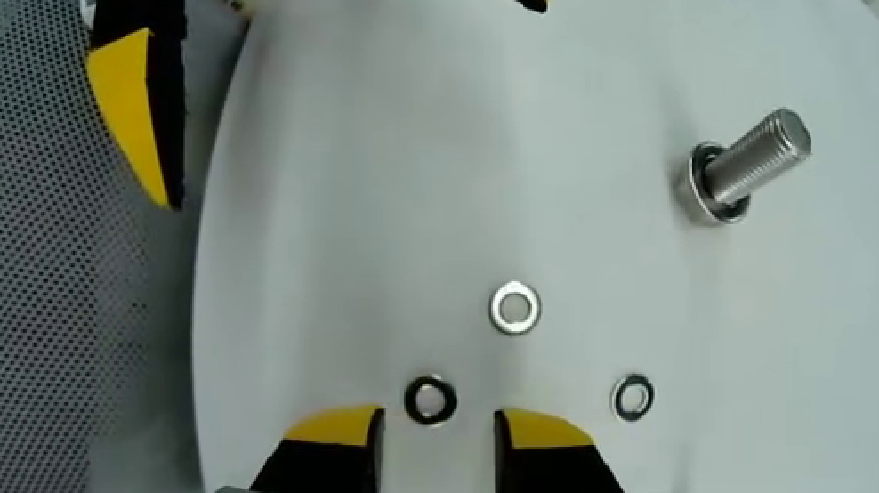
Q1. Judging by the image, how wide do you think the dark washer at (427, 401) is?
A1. 1.9 cm.

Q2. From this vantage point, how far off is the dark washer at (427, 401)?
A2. 13.2 cm.

